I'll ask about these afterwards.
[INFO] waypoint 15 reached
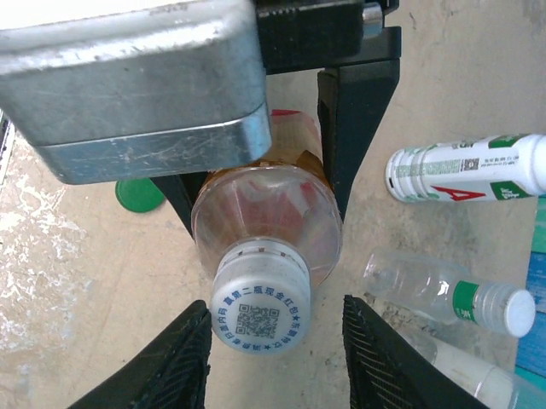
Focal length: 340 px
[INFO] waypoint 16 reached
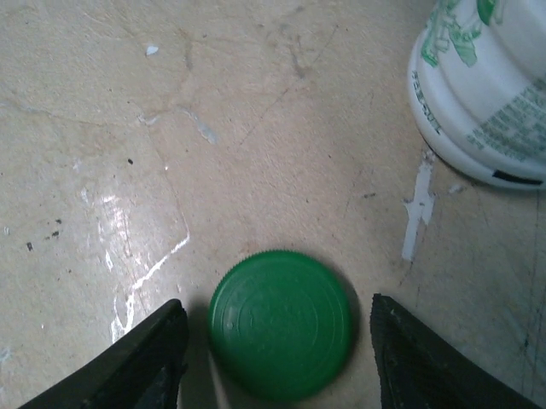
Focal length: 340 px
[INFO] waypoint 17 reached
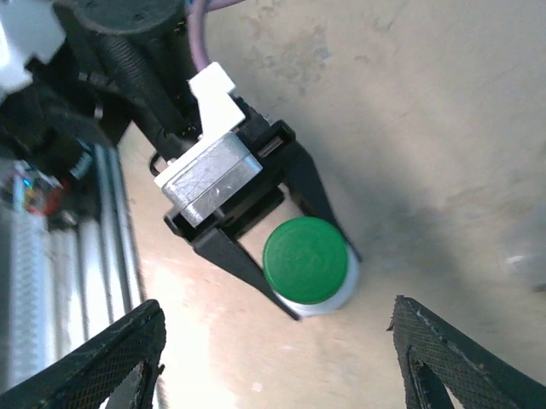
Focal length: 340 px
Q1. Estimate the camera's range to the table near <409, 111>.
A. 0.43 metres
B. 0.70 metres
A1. A. 0.43 metres

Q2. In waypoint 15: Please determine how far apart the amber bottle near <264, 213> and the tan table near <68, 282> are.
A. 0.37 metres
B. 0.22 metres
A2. B. 0.22 metres

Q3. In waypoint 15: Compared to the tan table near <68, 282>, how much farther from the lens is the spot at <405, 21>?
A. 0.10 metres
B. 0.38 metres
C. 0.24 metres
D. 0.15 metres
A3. D. 0.15 metres

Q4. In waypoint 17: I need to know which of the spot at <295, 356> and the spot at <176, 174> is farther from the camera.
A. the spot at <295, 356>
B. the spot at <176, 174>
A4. A. the spot at <295, 356>

